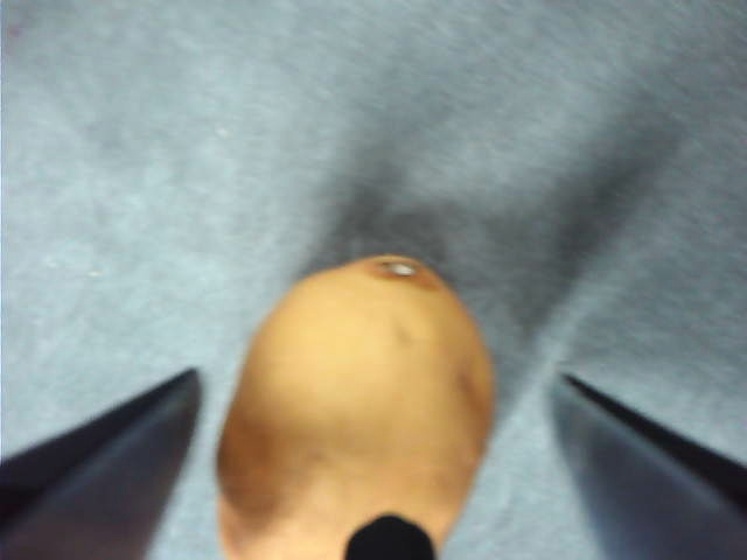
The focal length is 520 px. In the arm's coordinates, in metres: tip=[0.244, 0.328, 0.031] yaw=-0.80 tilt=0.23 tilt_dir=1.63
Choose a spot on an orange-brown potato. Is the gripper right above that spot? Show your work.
Orange-brown potato: at (358, 420)
Going straight down, the gripper lands at: (382, 379)
Error right in the picture: about 0.001 m
Error up in the picture: about 0.009 m (measured in the arm's xy plane; from this camera angle, the point appears below the landing spot)
Picture right, in the arm's axes = (cos(yaw), sin(yaw)) = (cos(-0.80), sin(-0.80)) = (0.697, -0.717)
Picture up, in the arm's axes = (-sin(yaw), cos(yaw)) = (0.717, 0.697)
Move = error right * picture right + error up * picture up = 0.001 * (0.697, -0.717) + 0.009 * (0.717, 0.697) = (0.007, 0.006) m
New position = tip + move = (0.244, 0.328) + (0.007, 0.006) = (0.251, 0.334) m
Distance to move = sqrt(0.007^2 + 0.006^2) = 0.009 m
Lined up (within 0.02 m)? 0.009 < 0.02, so yes
